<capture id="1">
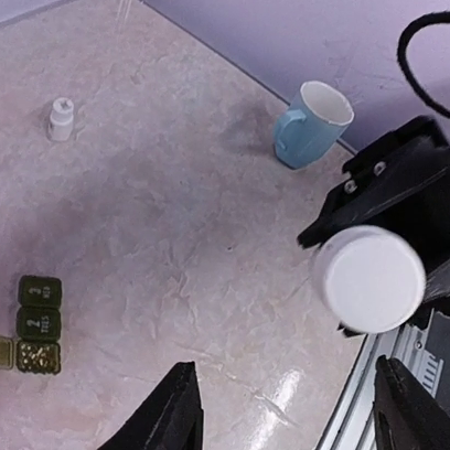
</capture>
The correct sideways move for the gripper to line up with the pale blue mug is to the right.
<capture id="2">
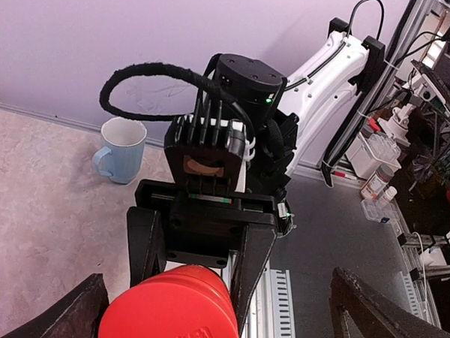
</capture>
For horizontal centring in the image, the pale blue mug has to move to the right.
